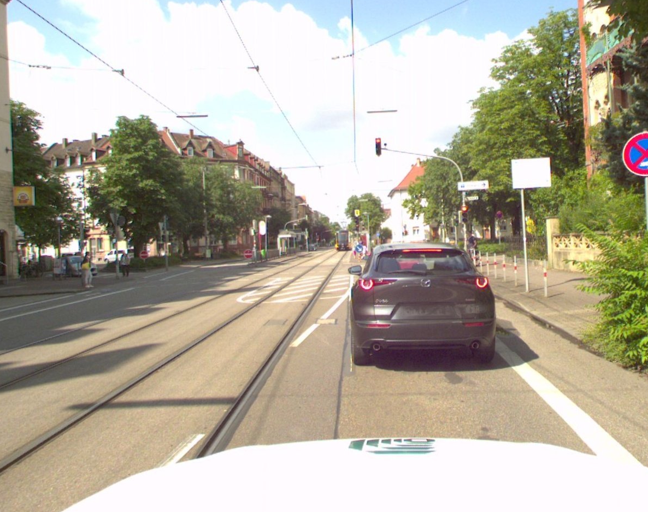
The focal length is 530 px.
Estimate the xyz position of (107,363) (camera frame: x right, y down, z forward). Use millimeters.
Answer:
(-2850, 1419, 7629)

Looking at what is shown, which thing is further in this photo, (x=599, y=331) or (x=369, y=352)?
(x=599, y=331)

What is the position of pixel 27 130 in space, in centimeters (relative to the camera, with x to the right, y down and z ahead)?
(-2359, -1010, 4594)

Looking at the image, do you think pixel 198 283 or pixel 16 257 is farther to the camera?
pixel 16 257

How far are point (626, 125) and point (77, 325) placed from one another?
1298 centimetres

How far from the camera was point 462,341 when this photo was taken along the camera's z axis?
598cm

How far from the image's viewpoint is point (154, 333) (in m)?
10.0

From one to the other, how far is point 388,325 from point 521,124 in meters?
27.3

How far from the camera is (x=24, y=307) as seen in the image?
19.4 meters

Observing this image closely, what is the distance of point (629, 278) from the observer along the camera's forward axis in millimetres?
6167

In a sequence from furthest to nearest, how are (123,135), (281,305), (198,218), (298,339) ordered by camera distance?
(198,218) → (123,135) → (281,305) → (298,339)

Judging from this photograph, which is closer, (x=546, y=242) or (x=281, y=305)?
(x=281, y=305)

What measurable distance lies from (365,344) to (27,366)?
16.0 ft

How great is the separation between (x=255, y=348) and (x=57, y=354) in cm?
314

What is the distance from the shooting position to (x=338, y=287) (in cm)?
1776

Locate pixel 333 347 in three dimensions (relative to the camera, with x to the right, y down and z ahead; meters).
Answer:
(0.21, 1.33, 7.94)

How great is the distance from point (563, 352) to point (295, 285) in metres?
13.5

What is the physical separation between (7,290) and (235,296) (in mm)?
14261

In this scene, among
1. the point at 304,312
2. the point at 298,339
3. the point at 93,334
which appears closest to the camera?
the point at 298,339

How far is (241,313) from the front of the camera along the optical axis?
12196mm

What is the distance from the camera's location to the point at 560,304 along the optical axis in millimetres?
11274

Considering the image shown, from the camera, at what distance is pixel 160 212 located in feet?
161

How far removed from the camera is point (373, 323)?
6.13m
